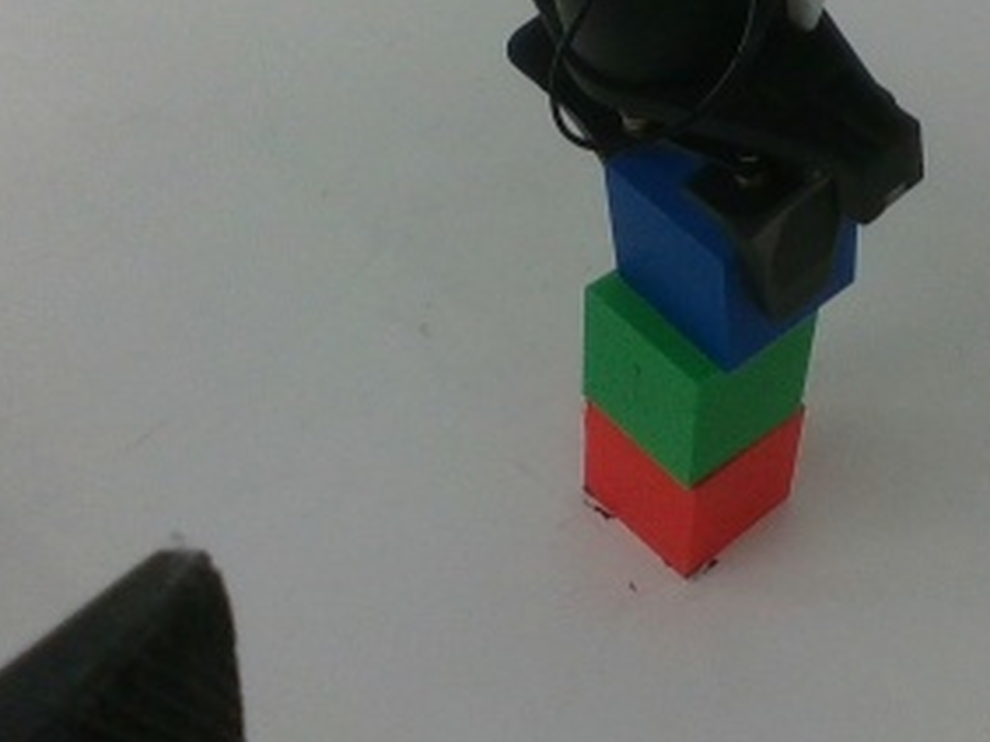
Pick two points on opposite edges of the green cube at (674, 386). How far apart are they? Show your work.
Physical size ≈ 6.6 cm
Edges: (584, 365), (792, 414)
Size in pixels = sqrt((792 - 584)^2 + (414 - 365)^2) = 214 px
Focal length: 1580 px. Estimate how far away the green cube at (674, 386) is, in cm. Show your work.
Distance = focal length * physical size / size in pixels = 1580 * 6.6 / 214 = 48.7 cm
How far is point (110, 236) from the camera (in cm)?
60.3
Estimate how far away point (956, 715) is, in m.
0.487
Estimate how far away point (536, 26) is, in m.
0.408
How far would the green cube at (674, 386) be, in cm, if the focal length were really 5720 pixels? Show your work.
Distance = focal length * physical size / size in pixels = 5720 * 6.6 / 214 = 176.4 cm
